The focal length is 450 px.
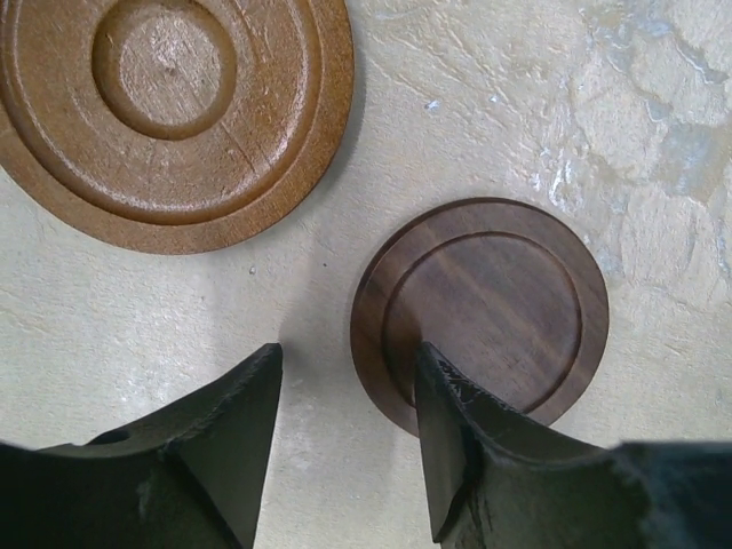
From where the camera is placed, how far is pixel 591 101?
5.70 inches

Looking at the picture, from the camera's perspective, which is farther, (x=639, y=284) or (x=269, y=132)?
(x=639, y=284)

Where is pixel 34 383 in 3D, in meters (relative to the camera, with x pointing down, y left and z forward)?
(0.036, 0.116, 0.152)

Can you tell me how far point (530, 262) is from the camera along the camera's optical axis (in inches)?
5.87

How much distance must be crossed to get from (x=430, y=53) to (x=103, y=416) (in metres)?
0.17

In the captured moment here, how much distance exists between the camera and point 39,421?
0.15m

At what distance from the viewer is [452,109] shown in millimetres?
143

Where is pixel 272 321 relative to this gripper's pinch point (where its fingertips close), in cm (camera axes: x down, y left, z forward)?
(-1.0, 2.6, 0.5)

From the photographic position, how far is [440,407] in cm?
9.3

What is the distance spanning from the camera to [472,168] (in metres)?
0.15

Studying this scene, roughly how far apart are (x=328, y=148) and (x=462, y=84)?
4.8 centimetres

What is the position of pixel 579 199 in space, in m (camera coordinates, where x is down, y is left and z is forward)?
(-0.027, -0.071, 0.151)

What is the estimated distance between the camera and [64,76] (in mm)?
127

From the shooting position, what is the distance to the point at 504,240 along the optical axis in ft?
0.48

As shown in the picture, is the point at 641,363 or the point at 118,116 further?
the point at 641,363

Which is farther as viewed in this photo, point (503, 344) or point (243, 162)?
point (503, 344)

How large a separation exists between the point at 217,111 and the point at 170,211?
0.03m

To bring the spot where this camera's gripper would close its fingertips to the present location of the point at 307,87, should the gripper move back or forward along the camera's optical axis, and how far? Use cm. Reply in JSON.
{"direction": "back", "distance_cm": 1.8}

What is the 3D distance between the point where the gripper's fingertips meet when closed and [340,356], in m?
0.009

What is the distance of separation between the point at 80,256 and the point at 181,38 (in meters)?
0.08

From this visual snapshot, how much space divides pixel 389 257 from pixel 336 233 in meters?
0.02

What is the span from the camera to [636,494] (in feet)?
0.11

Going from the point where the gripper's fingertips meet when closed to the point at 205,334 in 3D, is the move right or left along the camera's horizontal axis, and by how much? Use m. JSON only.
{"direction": "left", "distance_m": 0.049}

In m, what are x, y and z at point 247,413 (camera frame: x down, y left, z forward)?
(0.031, 0.029, 0.102)
